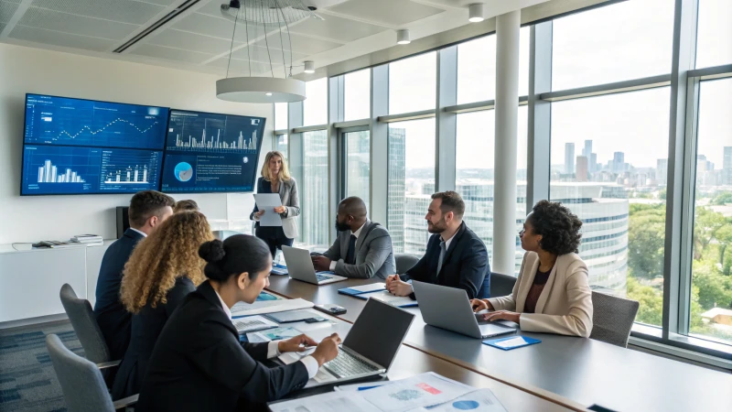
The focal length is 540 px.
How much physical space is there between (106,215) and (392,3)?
166 inches

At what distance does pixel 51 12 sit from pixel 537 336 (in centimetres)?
447

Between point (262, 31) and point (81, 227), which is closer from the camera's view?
point (262, 31)

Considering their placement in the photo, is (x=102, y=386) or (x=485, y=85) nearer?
(x=102, y=386)

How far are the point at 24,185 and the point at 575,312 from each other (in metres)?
5.55

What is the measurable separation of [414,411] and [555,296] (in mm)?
1304

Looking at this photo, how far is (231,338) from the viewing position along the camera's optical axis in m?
1.68

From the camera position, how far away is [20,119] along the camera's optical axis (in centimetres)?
566

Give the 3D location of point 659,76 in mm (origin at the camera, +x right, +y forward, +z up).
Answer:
(2099, 3863, 927)

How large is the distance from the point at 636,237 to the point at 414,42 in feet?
9.42

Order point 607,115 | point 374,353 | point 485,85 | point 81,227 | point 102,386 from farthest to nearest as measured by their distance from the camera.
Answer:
point 81,227, point 485,85, point 607,115, point 374,353, point 102,386

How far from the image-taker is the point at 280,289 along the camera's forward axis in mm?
3377

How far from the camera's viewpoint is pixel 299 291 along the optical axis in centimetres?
331

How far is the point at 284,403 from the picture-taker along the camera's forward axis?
1629mm

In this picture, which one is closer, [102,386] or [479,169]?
[102,386]

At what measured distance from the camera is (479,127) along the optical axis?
535 cm

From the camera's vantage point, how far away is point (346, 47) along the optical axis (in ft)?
18.1

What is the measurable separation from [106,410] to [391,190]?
5111mm

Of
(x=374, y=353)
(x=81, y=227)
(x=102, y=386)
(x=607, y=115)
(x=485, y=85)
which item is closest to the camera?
(x=102, y=386)

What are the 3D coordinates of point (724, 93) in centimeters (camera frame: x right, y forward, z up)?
(242, 365, 76)

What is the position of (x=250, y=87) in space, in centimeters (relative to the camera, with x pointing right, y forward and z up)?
(-71, 332, 73)

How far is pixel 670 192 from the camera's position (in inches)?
151

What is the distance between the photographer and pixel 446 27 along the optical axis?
15.9ft
